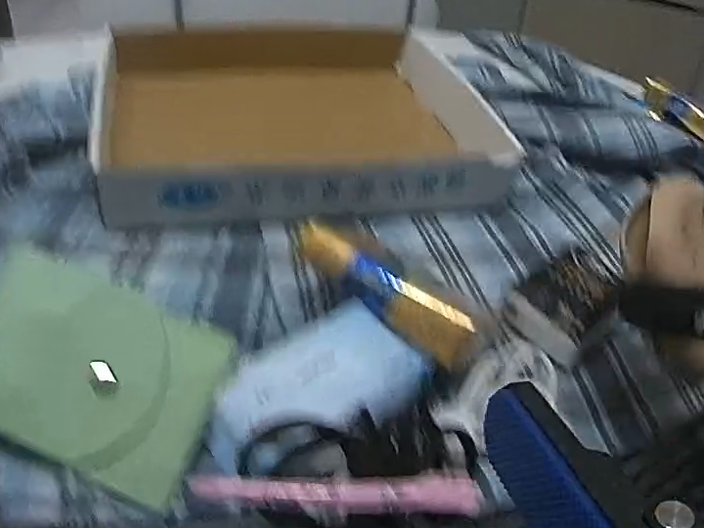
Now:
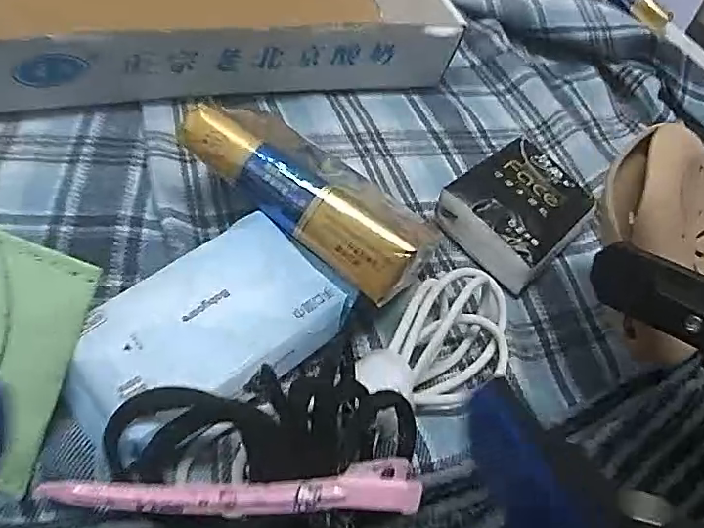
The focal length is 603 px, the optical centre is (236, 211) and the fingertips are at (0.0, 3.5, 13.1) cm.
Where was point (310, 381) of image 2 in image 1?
[396, 418]
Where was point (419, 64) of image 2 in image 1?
[488, 188]
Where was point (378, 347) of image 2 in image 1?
[450, 407]
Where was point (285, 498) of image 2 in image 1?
[374, 495]
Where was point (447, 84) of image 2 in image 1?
[512, 204]
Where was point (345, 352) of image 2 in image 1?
[422, 400]
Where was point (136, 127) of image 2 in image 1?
[257, 240]
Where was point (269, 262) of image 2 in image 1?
[365, 339]
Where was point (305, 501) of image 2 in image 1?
[390, 500]
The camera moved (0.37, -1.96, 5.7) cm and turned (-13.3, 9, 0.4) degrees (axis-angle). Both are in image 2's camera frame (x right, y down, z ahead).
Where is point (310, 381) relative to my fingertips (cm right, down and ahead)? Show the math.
Same point in image 1: (396, 418)
Lens distortion: too large to triangulate
Depth by eye: about 14.1 cm
Right of the camera = (x - centre x) * depth / focal length = (310 - 236) * 14.1 / 603 = 1.7 cm
Down from the camera = (y - centre y) * depth / focal length = (381 - 211) * 14.1 / 603 = 4.0 cm
From the fingertips = (right, down, depth) - fingertips = (1.7, 4.0, 14.1) - (0.0, 3.5, 13.1) = (1.7, 0.5, 1.0) cm
Between the fingers? maybe
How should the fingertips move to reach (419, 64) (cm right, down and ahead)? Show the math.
Same point in image 1: (488, 188)
Lens distortion: too large to triangulate
Depth by eye: about 27.8 cm
Right of the camera: about 8.9 cm
Down from the camera: about -7.2 cm
From the fingertips = (right, down, depth) - fingertips = (8.9, -7.2, 27.8) - (0.0, 3.5, 13.1) = (8.9, -10.7, 14.7) cm
Between the fingers? no
